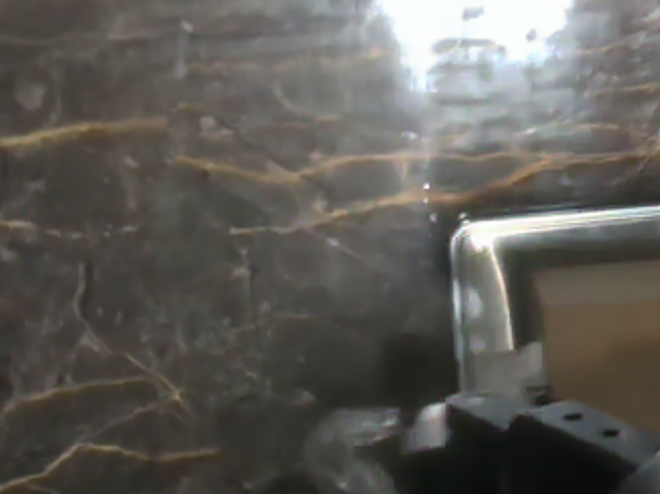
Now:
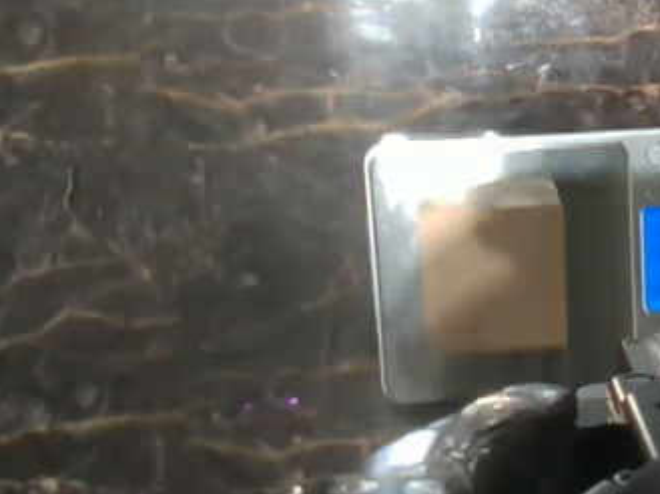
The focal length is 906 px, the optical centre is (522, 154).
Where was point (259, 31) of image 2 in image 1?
[318, 83]
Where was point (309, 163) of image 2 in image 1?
[381, 246]
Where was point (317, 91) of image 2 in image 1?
[389, 156]
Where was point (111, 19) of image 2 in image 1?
[133, 74]
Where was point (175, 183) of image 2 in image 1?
[213, 277]
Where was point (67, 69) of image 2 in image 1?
[77, 138]
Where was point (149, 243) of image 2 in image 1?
[180, 356]
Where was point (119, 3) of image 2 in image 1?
[143, 54]
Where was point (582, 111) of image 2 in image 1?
out of view
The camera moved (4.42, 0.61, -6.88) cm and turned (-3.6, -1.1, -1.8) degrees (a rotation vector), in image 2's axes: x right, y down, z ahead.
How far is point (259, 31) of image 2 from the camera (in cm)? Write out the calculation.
Match in image 1: (318, 83)
Lens distortion: small
With the camera's turn undone = (318, 83) rotated by (3.6, 1.1, 1.8) degrees = (338, 20)
Parallax in x = 338 − 259 = 79 px
Pixels from centre = 338 − 522 = -184 px
Depth = (focal length × move right − pixels from centre × move ahead) / parallax = (906 × 4.42 − (-184) × (-6.88)) / 79 = (4004.52 − 1265.92) / 79 = 2738.6 / 79 = 34.7 cm
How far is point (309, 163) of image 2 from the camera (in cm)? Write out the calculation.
Match in image 1: (381, 246)
Lens distortion: small
With the camera's turn undone = (381, 246) rotated by (3.6, 1.1, 1.8) degrees = (397, 184)
Parallax in x = 397 − 309 = 88 px
Pixels from centre = 397 − 522 = -125 px
Depth = (focal length × move right − pixels from centre × move ahead) / parallax = (906 × 4.42 − (-125) × (-6.88)) / 88 = (4004.52 − 860) / 88 = 3144.52 / 88 = 35.7 cm
